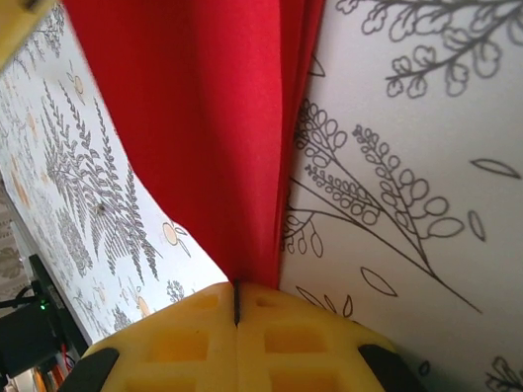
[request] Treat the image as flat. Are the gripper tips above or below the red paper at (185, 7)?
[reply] below
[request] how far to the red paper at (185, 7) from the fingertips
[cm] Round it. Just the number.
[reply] 7
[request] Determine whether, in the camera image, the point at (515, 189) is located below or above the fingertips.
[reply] above
